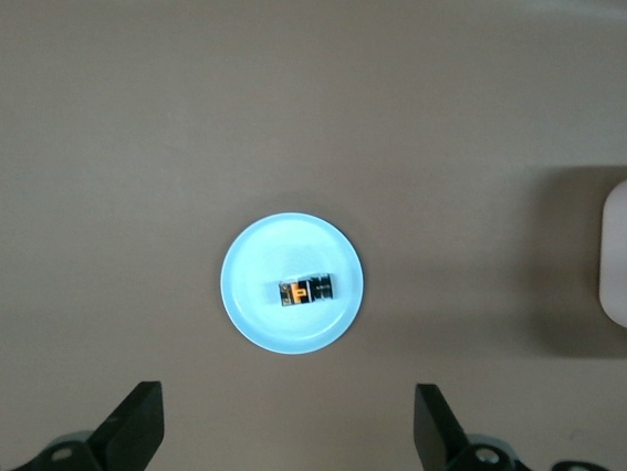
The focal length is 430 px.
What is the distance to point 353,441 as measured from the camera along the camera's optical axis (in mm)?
582

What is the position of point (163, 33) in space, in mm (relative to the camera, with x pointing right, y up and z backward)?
(-198, 266, -568)

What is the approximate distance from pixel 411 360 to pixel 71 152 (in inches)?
21.23

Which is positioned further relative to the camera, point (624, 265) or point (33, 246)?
point (33, 246)

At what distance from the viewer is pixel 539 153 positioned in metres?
0.56

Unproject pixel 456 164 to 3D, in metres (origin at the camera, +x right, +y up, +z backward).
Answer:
(0.188, 0.094, -0.566)

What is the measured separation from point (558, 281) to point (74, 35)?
723 mm

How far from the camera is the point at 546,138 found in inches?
22.13

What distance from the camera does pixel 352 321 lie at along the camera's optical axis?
0.56m

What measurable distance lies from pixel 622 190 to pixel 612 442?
34.5 centimetres

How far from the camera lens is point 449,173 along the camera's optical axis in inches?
22.31

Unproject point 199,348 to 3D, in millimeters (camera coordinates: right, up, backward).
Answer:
(-156, -155, -582)

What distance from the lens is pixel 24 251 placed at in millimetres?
582

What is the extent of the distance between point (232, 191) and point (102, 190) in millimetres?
177

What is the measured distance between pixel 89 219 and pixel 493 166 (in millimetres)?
546

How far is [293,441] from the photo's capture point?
584mm

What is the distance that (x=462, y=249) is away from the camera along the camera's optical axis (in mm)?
570

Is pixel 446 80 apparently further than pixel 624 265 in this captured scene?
Yes

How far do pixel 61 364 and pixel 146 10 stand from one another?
492mm

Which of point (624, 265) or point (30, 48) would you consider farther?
point (30, 48)

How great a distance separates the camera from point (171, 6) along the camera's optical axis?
22.31 inches
